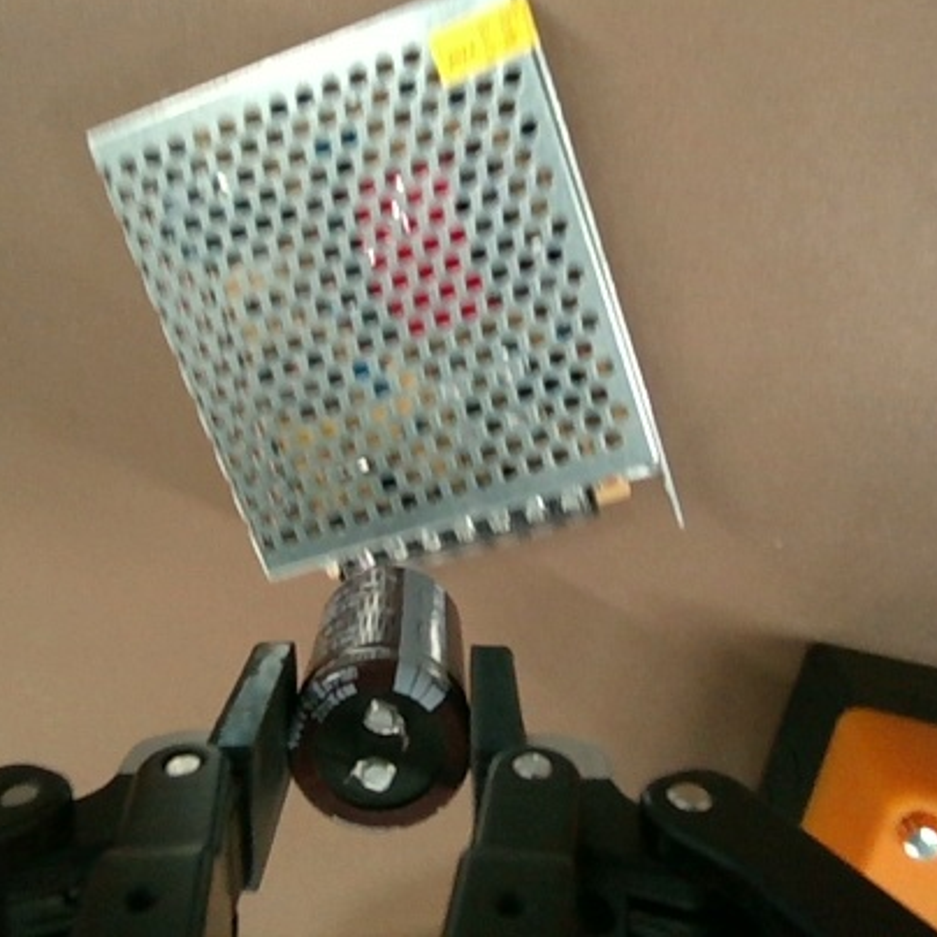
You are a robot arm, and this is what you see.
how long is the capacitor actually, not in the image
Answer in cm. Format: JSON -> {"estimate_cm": 4.7}
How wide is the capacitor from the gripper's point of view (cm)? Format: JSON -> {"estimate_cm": 2.7}
